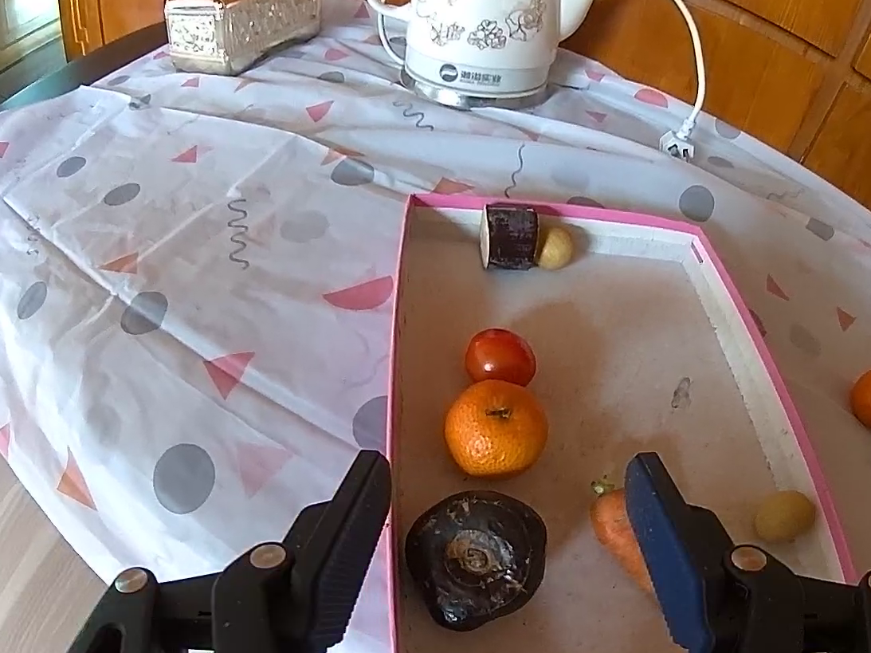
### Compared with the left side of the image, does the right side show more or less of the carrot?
more

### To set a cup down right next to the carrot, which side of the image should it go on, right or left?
right

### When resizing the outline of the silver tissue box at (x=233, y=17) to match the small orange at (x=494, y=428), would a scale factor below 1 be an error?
no

